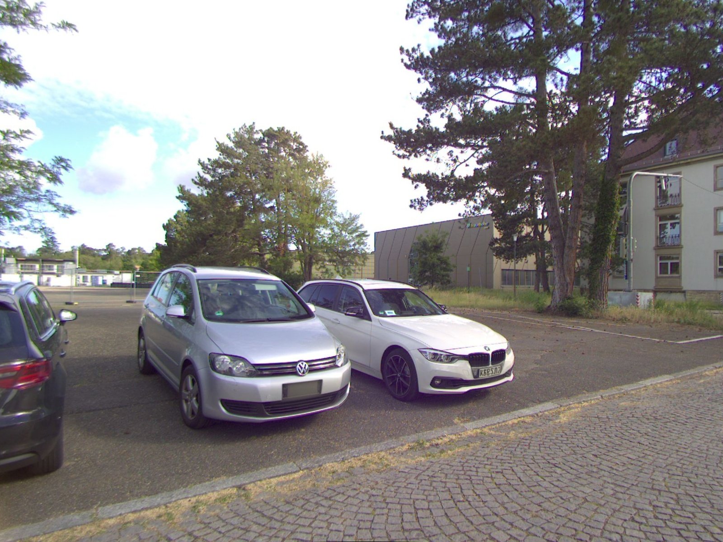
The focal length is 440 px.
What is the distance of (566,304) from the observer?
691 inches

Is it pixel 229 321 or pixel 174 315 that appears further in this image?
pixel 174 315

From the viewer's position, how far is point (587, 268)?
18.3 meters

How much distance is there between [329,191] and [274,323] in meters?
39.3

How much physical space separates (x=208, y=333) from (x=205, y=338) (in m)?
0.07

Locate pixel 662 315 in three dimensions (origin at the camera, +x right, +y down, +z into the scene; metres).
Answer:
(10.57, 1.49, 15.49)

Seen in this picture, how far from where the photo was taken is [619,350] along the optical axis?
9468 mm

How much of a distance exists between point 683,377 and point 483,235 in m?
52.1

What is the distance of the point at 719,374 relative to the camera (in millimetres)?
7387

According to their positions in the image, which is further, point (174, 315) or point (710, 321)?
point (710, 321)

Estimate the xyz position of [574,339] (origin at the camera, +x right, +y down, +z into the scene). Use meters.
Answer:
(5.14, 1.59, 10.68)

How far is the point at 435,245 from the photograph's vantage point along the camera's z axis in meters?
48.2

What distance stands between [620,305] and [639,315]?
2.46 metres

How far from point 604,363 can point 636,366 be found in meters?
0.51

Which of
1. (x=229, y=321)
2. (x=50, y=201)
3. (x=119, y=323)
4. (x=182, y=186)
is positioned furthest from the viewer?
(x=182, y=186)

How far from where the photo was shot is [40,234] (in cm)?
1367

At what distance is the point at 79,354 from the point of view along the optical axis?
24.9ft

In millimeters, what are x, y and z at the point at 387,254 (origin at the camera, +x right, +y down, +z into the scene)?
(4362, -2739, 76359)

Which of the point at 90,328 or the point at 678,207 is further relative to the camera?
the point at 678,207

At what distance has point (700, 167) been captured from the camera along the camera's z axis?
37.6 m

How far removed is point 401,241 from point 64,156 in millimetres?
64335

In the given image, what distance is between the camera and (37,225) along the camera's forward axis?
1340 centimetres

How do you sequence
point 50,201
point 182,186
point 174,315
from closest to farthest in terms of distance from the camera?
point 174,315 < point 50,201 < point 182,186
